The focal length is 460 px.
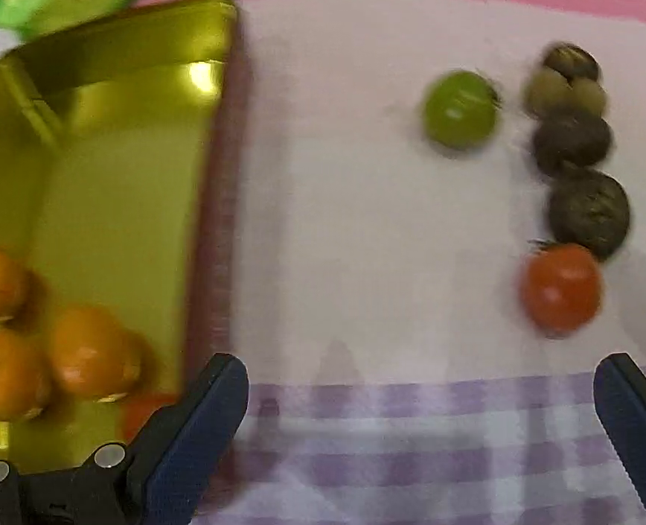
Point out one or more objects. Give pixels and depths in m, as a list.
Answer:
- tin [53,141]: 0.242 m

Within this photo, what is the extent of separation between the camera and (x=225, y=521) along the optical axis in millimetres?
155

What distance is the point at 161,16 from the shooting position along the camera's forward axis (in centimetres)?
21.7

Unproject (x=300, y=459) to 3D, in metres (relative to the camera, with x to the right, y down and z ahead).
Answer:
(-0.011, 0.073, 0.162)

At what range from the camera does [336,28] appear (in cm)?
25.7

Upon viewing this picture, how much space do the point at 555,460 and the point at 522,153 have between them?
0.145 meters

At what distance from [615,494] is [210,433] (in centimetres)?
15.3

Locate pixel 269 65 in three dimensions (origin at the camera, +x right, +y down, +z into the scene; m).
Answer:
(-0.034, -0.112, 0.248)

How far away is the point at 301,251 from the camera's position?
0.197 metres

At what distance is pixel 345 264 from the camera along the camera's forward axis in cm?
19.2

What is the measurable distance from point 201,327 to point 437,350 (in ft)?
0.292

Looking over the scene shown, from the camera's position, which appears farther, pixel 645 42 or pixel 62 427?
pixel 645 42

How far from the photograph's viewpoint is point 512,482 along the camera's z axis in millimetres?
147

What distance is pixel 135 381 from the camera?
6.73 inches

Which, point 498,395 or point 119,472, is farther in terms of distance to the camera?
point 498,395

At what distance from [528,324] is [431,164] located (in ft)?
0.285

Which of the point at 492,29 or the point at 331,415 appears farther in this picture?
the point at 492,29

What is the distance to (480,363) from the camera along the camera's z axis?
0.168m
